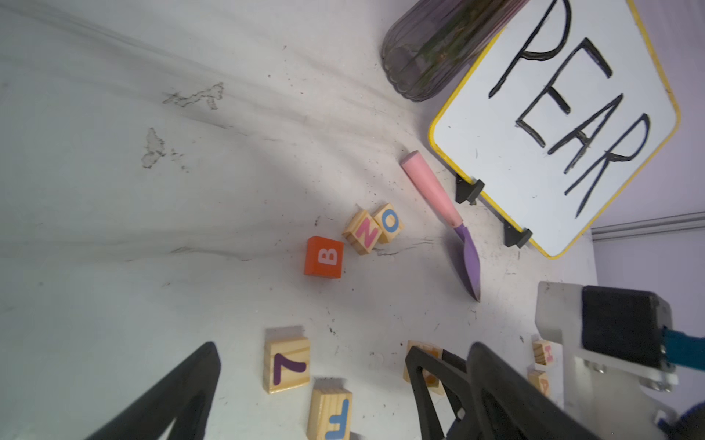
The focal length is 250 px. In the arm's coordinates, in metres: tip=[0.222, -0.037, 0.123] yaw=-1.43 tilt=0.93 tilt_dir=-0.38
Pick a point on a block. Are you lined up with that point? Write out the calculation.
Block: at (331, 400)
Spot straight below the gripper: (263, 330)
Offset right in the image: about 0.053 m
Offset up in the image: about -0.049 m
Image right, in the arm's axes = (cos(yaw), sin(yaw)) = (cos(-1.43), sin(-1.43)) = (0.140, -0.990)
Image up, in the arm's axes = (-sin(yaw), cos(yaw)) = (0.990, 0.140)
Move = offset right * image right + offset up * image up = 0.053 * (0.140, -0.990) + (-0.049) * (0.990, 0.140) = (-0.041, -0.059) m
Target = tip + move = (0.222, -0.037) + (-0.041, -0.059) = (0.181, -0.096) m
Length of the move = sqrt((-0.041)^2 + (-0.059)^2) = 0.072 m
Lined up (within 0.02 m)? 0.072 >= 0.02, so no
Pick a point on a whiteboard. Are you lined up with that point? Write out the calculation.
Whiteboard: at (539, 125)
Spot straight below the gripper: (263, 330)
Offset right in the image: about 0.330 m
Offset up in the image: about 0.235 m
Image right, in the arm's axes = (cos(yaw), sin(yaw)) = (cos(-1.43), sin(-1.43)) = (0.140, -0.990)
Image up, in the arm's axes = (-sin(yaw), cos(yaw)) = (0.990, 0.140)
Move = offset right * image right + offset up * image up = 0.330 * (0.140, -0.990) + 0.235 * (0.990, 0.140) = (0.279, -0.294) m
Target = tip + move = (0.222, -0.037) + (0.279, -0.294) = (0.501, -0.331) m
Length of the move = sqrt(0.279^2 + (-0.294)^2) = 0.405 m
Lined up (within 0.02 m)? 0.405 >= 0.02, so no
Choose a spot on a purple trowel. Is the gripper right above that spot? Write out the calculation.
Purple trowel: at (415, 165)
Spot straight below the gripper: (263, 330)
Offset right in the image: about 0.157 m
Offset up in the image: about 0.162 m
Image right, in the arm's axes = (cos(yaw), sin(yaw)) = (cos(-1.43), sin(-1.43)) = (0.140, -0.990)
Image up, in the arm's axes = (-sin(yaw), cos(yaw)) = (0.990, 0.140)
Move = offset right * image right + offset up * image up = 0.157 * (0.140, -0.990) + 0.162 * (0.990, 0.140) = (0.182, -0.133) m
Target = tip + move = (0.222, -0.037) + (0.182, -0.133) = (0.404, -0.170) m
Length of the move = sqrt(0.182^2 + (-0.133)^2) = 0.225 m
Lined up (within 0.02 m)? 0.225 >= 0.02, so no
